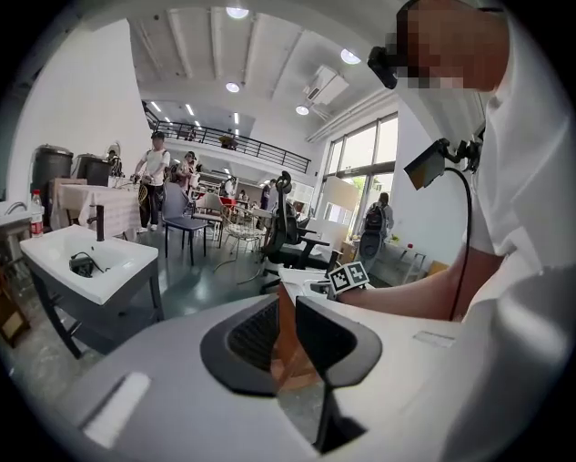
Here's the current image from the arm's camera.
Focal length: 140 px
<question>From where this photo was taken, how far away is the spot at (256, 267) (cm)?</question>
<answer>It's roughly 174.1 cm from the lens.</answer>
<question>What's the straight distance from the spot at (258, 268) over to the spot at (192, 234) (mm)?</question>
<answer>Approximately 906 mm.</answer>
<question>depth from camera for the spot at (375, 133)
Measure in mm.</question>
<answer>About 3307 mm from the camera.</answer>
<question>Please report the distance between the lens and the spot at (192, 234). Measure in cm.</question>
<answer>Approximately 123.2 cm.</answer>
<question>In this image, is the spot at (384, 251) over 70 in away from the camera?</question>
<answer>Yes.</answer>
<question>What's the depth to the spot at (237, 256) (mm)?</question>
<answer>Maybe 1900 mm.</answer>
